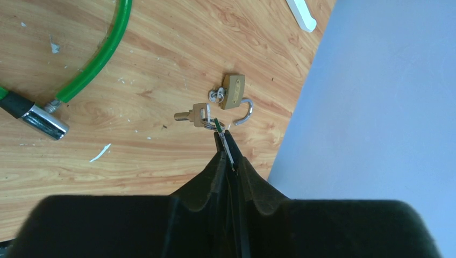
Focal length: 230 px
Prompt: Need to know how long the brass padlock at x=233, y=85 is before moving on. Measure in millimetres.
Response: 65

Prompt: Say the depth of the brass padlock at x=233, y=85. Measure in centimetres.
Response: 43.8

